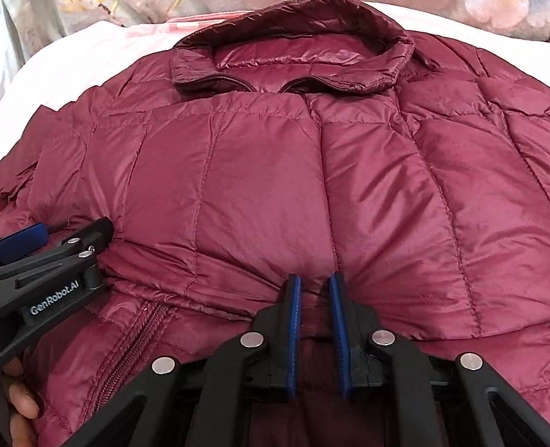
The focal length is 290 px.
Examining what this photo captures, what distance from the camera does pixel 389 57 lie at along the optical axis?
0.178 meters

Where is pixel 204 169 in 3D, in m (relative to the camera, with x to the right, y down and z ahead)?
(-0.039, -0.028, 0.150)

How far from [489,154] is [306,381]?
5.67 inches

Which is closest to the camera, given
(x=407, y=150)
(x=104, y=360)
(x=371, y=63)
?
(x=104, y=360)

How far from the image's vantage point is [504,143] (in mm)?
120

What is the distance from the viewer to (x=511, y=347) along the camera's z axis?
0.229ft

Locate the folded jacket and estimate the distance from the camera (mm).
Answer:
(311, 181), 137 mm

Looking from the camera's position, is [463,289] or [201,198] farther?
[201,198]

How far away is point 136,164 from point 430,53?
24.1 cm

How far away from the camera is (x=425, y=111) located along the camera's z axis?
154 mm

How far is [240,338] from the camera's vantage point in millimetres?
78

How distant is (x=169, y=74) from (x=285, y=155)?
0.204 m

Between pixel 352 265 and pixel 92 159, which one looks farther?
pixel 92 159

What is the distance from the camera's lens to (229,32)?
0.253m

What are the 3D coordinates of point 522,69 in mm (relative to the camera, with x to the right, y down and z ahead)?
(270, -173, 193)

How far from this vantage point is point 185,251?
0.423 ft

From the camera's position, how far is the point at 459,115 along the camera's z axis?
14.1 cm

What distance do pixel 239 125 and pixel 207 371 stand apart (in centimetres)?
13.7
